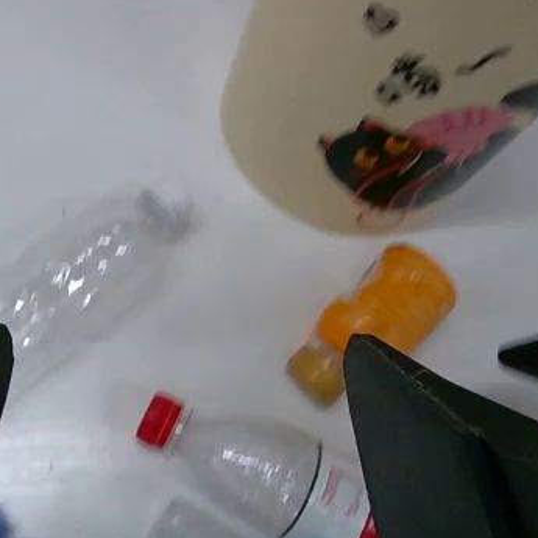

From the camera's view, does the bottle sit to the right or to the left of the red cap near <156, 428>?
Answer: Right.
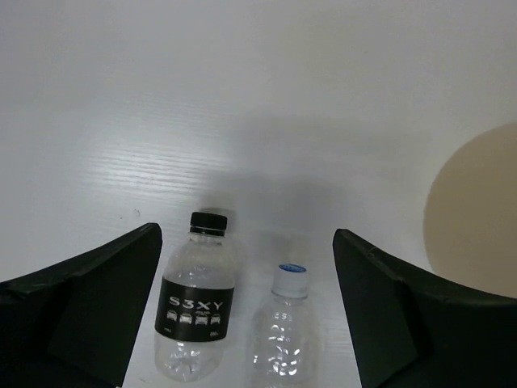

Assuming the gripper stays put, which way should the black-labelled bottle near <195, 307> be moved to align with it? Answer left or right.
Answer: Right.
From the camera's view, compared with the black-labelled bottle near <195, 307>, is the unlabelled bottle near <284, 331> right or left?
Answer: Right.
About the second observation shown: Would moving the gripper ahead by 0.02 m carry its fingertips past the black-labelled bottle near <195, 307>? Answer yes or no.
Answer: Yes.
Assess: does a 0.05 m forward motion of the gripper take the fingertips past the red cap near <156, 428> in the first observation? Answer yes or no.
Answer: No.
